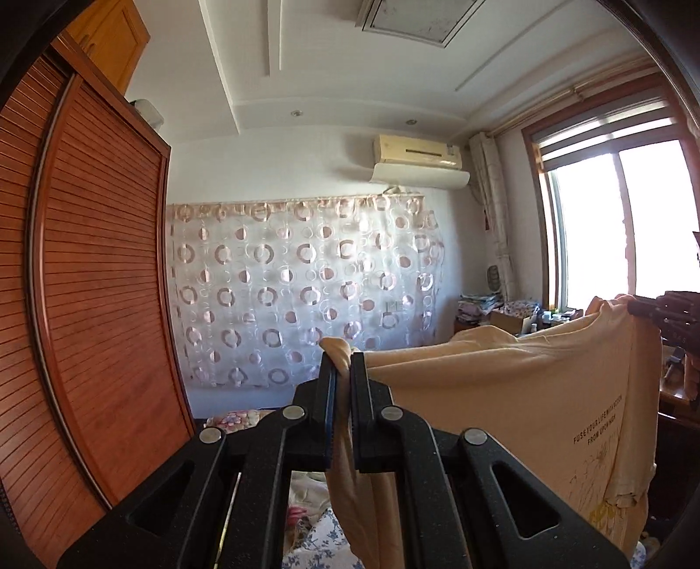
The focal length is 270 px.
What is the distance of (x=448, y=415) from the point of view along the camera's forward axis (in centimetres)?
12.6

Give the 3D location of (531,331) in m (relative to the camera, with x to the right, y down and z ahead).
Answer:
(1.361, 0.270, 1.585)

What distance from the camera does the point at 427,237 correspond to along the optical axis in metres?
2.133

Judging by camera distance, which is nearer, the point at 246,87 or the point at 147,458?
the point at 147,458

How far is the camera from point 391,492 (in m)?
0.093

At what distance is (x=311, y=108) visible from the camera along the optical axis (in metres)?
1.757

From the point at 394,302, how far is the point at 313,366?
2.632ft

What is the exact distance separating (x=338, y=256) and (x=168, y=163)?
1.384 m

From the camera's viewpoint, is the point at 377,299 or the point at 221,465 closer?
the point at 221,465

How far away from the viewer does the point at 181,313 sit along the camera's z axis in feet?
5.885

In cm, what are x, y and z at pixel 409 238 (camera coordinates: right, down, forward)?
(54.4, -44.6, 210.5)

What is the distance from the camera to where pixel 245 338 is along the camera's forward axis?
189.8 cm

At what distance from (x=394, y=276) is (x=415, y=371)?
200.4cm

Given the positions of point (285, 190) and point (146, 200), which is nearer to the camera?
point (146, 200)

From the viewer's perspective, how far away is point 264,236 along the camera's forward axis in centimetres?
188.4

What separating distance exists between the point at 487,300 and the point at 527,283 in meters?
0.390

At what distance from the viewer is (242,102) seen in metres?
1.567
